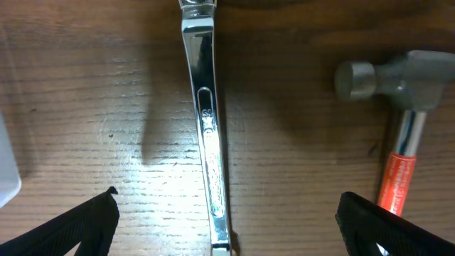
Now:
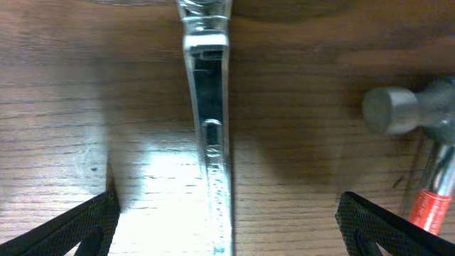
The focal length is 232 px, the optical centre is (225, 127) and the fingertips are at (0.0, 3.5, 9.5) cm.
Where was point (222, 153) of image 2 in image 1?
[214, 119]
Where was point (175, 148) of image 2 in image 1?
[177, 118]
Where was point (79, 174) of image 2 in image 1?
[98, 140]
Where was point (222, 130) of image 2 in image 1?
[213, 98]
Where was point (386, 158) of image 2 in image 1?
[360, 126]
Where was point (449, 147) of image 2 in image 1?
[410, 111]
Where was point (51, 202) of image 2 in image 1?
[76, 165]
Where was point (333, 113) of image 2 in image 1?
[310, 85]
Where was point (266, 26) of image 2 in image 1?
[250, 13]
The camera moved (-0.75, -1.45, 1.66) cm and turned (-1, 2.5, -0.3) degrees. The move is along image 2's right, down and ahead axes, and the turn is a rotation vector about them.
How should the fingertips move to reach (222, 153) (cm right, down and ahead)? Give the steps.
In image 1: (214, 119)
Lens distortion: small
Corrected for the turn = (214, 119) rotated by (1, -2.5, 0.3) degrees = (204, 115)
Parallax in y = 115 - 153 = -38 px
Pixels from centre = 115 - 127 = -12 px
Depth = (focal length × move down - pixels from centre × move ahead) / parallax = (232 × (-1.45) - (-12) × 1.66) / (-38) = (-336.4 - (-19.92)) / (-38) = -316.48 / (-38) = 8.3 cm
Right of the camera = (x - centre x) × depth / focal length = (222 - 225) × 8.3 / 232 = -0.1 cm
Down from the camera = (y - centre y) × depth / focal length = (153 - 127) × 8.3 / 232 = 0.9 cm
Offset = (right, down, depth) - fingertips = (-0.1, 0.9, 8.3) - (0.0, 3.5, 9.5) = (-0.1, -2.6, -1.2) cm
Is that point where the fingertips would close? no
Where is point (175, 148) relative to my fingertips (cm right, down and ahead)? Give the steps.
In image 1: (177, 118)
Lens distortion: small
Corrected for the turn = (177, 118) rotated by (1, -2.5, 0.3) degrees = (166, 114)
Parallax in y = 114 - 148 = -34 px
Pixels from centre = 114 - 127 = -13 px
Depth = (focal length × move down - pixels from centre × move ahead) / parallax = (232 × (-1.45) - (-13) × 1.66) / (-34) = (-336.4 - (-21.58)) / (-34) = -314.82 / (-34) = 9.3 cm
Right of the camera = (x - centre x) × depth / focal length = (175 - 225) × 9.3 / 232 = -2.0 cm
Down from the camera = (y - centre y) × depth / focal length = (148 - 127) × 9.3 / 232 = 0.8 cm
Offset = (right, down, depth) - fingertips = (-2.0, 0.8, 9.3) - (0.0, 3.5, 9.5) = (-2.0, -2.7, -0.2) cm
Is that point where the fingertips would close? no
